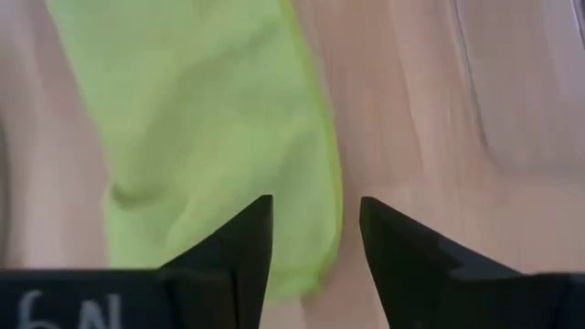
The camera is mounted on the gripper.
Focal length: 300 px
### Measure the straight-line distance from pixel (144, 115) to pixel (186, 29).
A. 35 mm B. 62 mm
B

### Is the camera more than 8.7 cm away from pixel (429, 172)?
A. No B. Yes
B

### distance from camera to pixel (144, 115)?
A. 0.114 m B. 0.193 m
B

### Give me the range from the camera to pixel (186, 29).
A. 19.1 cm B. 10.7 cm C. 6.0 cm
A

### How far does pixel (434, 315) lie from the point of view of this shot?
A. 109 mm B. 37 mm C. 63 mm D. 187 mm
C

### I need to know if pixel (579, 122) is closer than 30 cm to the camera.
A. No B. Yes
B

